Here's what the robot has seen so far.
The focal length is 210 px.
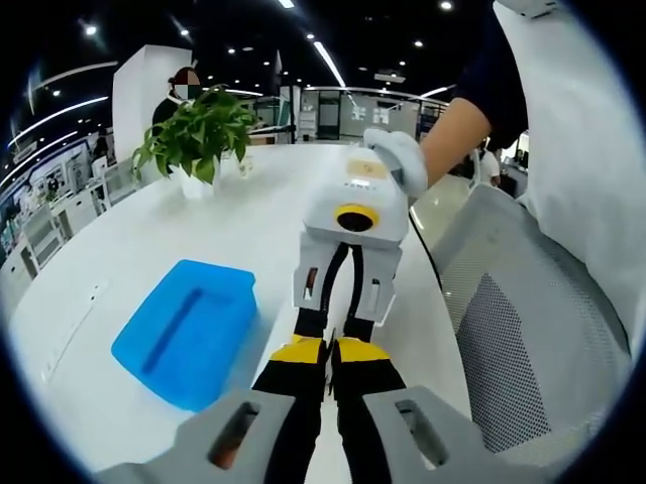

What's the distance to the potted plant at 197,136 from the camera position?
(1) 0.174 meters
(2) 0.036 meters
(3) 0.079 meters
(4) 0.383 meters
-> 4
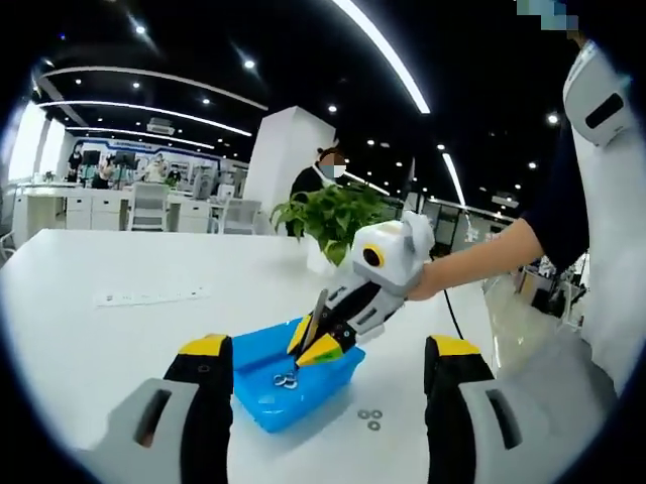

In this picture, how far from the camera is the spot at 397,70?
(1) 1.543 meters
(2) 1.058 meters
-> 1
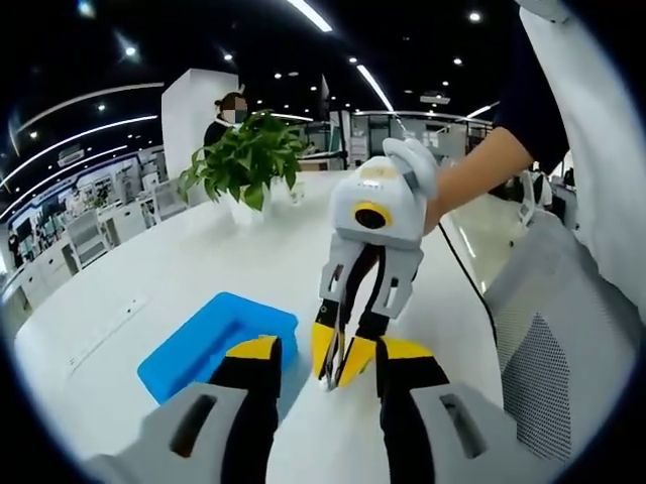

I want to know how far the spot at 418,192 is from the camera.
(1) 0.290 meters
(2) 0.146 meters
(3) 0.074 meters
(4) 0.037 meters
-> 2
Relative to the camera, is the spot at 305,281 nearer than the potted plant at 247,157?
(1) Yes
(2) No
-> 1
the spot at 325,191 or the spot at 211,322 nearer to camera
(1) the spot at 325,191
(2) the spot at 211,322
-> 2
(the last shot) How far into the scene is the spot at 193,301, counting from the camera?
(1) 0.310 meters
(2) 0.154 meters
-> 1
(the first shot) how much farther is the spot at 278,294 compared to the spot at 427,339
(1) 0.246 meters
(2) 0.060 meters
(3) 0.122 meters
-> 2
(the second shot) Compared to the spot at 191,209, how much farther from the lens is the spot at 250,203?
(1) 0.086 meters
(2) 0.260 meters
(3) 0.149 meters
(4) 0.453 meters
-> 4
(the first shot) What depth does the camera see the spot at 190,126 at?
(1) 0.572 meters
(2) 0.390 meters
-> 2
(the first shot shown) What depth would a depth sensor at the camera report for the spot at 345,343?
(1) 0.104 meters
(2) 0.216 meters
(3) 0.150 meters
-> 1
